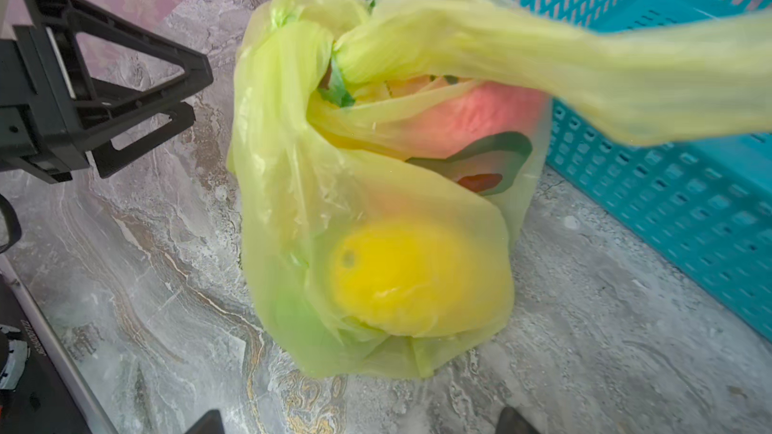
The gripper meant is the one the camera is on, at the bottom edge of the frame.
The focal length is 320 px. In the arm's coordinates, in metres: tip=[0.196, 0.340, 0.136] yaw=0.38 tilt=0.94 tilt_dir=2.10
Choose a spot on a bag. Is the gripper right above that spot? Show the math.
Bag: pixel (369, 210)
Where the gripper would land: (390, 419)
Error right in the picture ≈ 0.006 m, after correcting for the viewing angle (in raw pixels, the point is left of the landing spot)
Error up in the picture ≈ 0.069 m
Picture right, in the arm's axes = (cos(yaw), sin(yaw)) = (cos(0.38), sin(0.38)) = (0.929, 0.371)
Picture up, in the arm's axes = (-sin(yaw), cos(yaw)) = (-0.371, 0.929)
Move = error right × picture right + error up × picture up = 0.006 × (0.929, 0.371) + 0.069 × (-0.371, 0.929) = (-0.020, 0.066) m
New position = tip + move = (0.196, 0.340) + (-0.020, 0.066) = (0.176, 0.406) m
Length of the move = √((-0.020)² + 0.066²) = 0.069 m
Lined up (within 0.02 m)? 0.069 ≥ 0.02, so no
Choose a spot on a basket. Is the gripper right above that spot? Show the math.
Basket: pixel (714, 200)
Where the gripper would land: (390, 419)
Error right in the picture ≈ 0.161 m
Error up in the picture ≈ 0.085 m
Picture right, in the arm's axes = (cos(yaw), sin(yaw)) = (cos(0.38), sin(0.38)) = (0.929, 0.371)
Picture up, in the arm's axes = (-sin(yaw), cos(yaw)) = (-0.371, 0.929)
Move = error right × picture right + error up × picture up = 0.161 × (0.929, 0.371) + 0.085 × (-0.371, 0.929) = (0.118, 0.139) m
New position = tip + move = (0.196, 0.340) + (0.118, 0.139) = (0.314, 0.479) m
Length of the move = √(0.118² + 0.139²) = 0.182 m
Lined up (within 0.02 m)? 0.182 ≥ 0.02, so no
